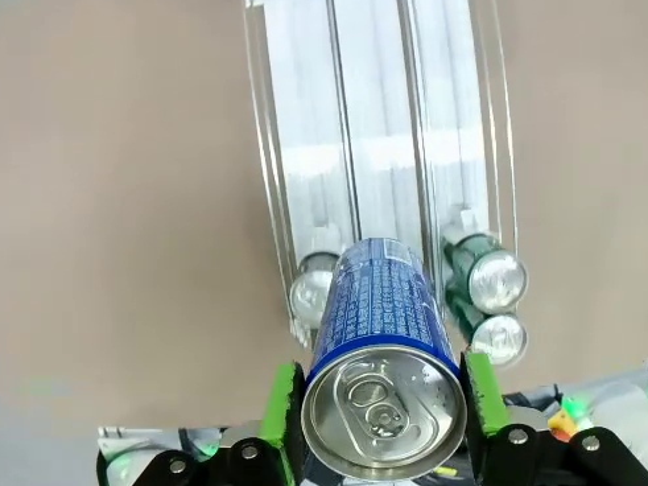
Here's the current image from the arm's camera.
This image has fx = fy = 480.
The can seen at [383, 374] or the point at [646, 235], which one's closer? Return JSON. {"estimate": "can seen at [383, 374]"}
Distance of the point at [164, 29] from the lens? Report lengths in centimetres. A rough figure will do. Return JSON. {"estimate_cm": 47}
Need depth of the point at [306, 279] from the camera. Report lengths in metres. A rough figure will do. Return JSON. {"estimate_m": 0.40}
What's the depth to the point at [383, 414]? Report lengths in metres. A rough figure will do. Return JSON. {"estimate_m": 0.13}
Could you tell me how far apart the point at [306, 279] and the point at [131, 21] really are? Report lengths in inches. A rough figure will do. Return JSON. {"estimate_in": 14}
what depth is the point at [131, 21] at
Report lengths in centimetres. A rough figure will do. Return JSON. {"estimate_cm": 46}
